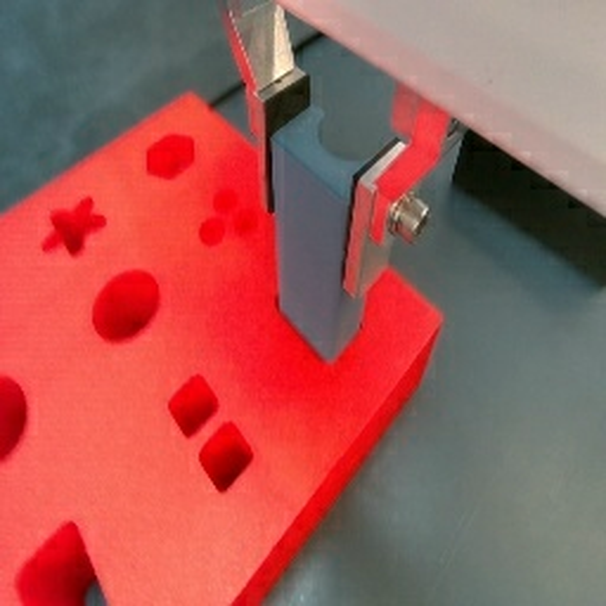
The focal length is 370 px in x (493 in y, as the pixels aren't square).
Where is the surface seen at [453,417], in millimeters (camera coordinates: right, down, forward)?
(92, 49, 215)

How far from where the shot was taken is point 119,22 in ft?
1.030

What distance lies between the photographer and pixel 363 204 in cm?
10.9

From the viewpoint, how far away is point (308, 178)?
125 mm

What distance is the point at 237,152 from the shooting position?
0.831 ft

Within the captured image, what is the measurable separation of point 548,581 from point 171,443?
0.185 meters

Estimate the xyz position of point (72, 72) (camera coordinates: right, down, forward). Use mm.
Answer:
(-183, -143, 300)

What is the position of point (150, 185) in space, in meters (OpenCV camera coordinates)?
(-0.096, -0.059, 0.243)

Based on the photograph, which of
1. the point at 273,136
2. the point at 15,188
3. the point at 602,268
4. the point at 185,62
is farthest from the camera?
the point at 185,62

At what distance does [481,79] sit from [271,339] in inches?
5.37

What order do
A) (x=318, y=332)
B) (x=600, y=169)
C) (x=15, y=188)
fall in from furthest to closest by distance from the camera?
(x=15, y=188), (x=318, y=332), (x=600, y=169)

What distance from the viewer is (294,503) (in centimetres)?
15.1

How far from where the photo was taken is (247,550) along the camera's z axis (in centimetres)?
14.4

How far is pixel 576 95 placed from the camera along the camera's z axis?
5.7 centimetres

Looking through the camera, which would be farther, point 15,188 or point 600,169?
point 15,188

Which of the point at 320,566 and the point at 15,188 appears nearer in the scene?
the point at 320,566

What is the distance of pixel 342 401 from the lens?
0.557ft

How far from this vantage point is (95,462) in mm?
162

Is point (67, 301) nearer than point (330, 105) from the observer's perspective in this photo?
Yes

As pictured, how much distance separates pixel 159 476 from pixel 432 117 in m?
0.145

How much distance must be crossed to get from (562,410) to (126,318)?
261 mm

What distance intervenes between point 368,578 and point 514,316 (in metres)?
0.158

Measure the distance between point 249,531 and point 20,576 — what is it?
90 millimetres
